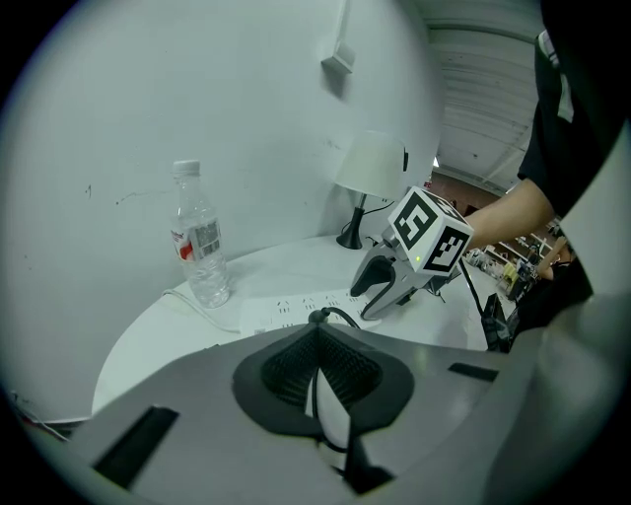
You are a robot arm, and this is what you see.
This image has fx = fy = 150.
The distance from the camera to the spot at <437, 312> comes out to 29.5 centimeters.
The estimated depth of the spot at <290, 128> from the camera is 29.4 centimeters.
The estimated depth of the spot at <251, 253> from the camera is 38.6 centimeters.
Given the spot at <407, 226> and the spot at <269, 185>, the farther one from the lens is the spot at <269, 185>.
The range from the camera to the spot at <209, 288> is 19.8 centimeters.
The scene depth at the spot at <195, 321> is 19.1 centimeters.
